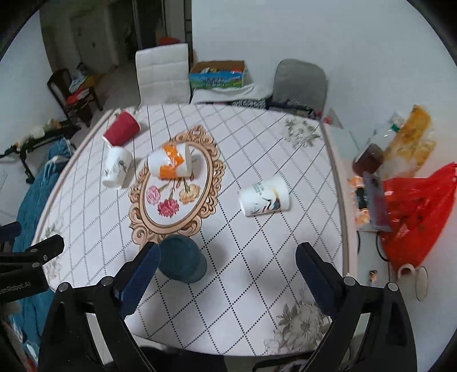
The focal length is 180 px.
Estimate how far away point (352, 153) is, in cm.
43.3
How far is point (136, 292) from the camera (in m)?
0.076
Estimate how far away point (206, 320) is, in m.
0.222
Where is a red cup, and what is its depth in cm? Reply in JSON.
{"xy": [124, 127], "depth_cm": 38.4}
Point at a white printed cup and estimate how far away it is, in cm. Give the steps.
Location: (267, 197)
Opposite edges: (240, 207), (288, 189)
Apparent size = sqrt((288 - 240)^2 + (207 - 189)^2) = 51 px
Physical size ≈ 8.7 cm
Distance = focal length * physical size / apparent size = 180 * 8.7 / 51 = 30.7 cm
